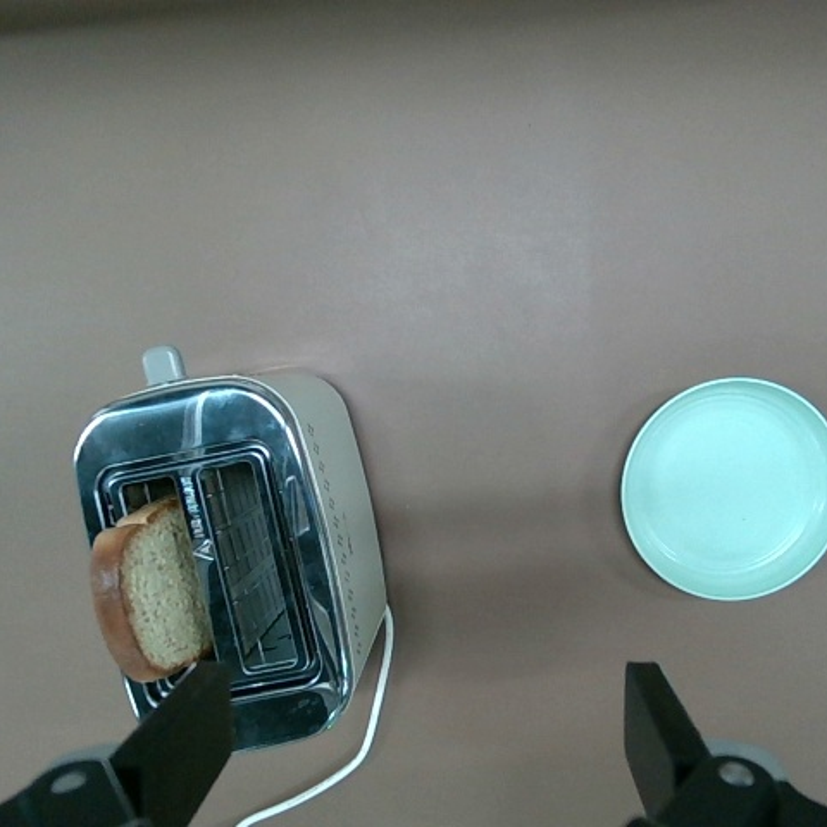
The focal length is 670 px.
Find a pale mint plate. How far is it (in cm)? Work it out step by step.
Pixel: (733, 486)
Opposite edges: (734, 378), (734, 598)
Size in the image = 598 - 378 = 220 px
Real size ≈ 19.9 cm
Depth = focal length × real size / size in the image = 670 × 19.9 / 220 = 60.6 cm
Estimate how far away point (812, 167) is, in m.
0.58
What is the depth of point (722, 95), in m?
0.57
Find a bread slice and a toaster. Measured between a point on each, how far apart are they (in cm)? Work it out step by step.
Bread slice: pixel (147, 593), depth ≈ 40.7 cm
Toaster: pixel (257, 455), depth ≈ 42.4 cm
Gap in the image plane ≈ 10.5 cm
Depth gap = 42.4 - 40.7 = 1.7 cm
Total distance = √(gap in the image plane² + depth gap²) = √(10.5² + 1.7²) = 10.6 cm
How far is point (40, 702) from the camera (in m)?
0.64
